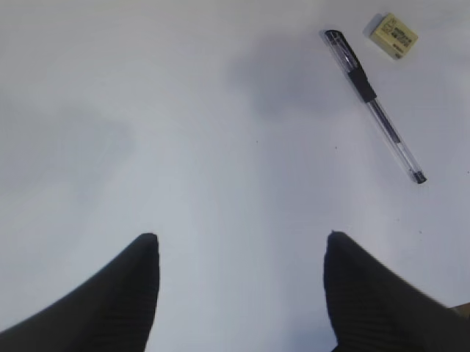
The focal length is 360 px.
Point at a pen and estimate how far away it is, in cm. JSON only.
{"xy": [374, 106], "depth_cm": 30.8}
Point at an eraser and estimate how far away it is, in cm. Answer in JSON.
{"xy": [394, 35], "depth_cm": 29.9}
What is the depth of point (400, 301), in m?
0.08
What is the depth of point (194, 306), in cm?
30.0
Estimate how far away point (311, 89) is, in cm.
30.6
